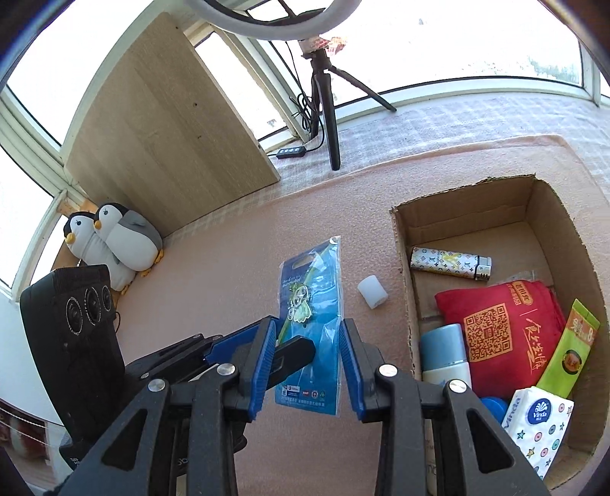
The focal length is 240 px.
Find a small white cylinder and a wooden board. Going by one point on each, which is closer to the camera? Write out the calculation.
Small white cylinder: at (369, 286), depth ≈ 22.9 cm
Wooden board: at (162, 143), depth ≈ 35.5 cm
Comparison: 22.9 < 35.5
Answer: small white cylinder
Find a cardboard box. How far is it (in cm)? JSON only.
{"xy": [486, 228], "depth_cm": 19.4}
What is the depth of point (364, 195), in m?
0.301
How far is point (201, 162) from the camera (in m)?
0.391
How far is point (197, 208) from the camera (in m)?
0.485
